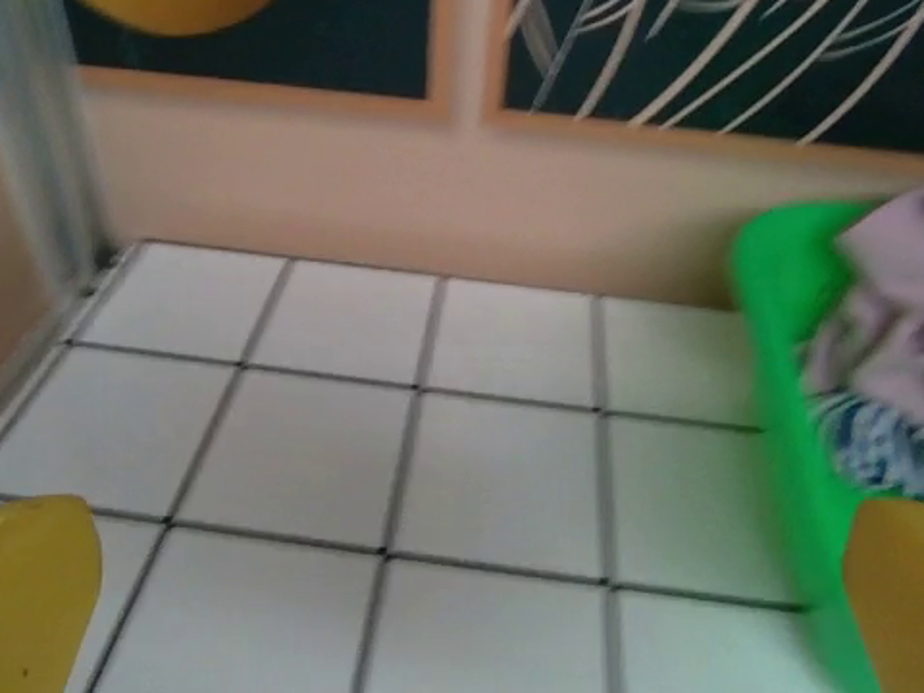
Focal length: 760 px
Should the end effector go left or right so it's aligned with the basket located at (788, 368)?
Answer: right
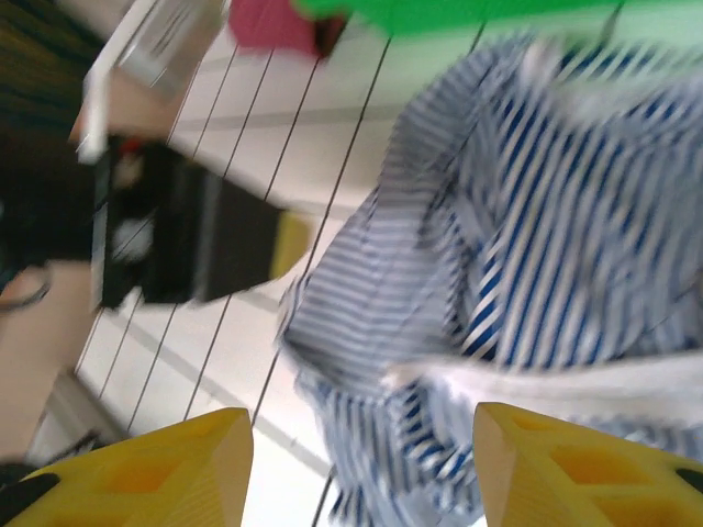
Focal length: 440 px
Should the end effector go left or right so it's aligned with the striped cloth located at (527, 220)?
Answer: right
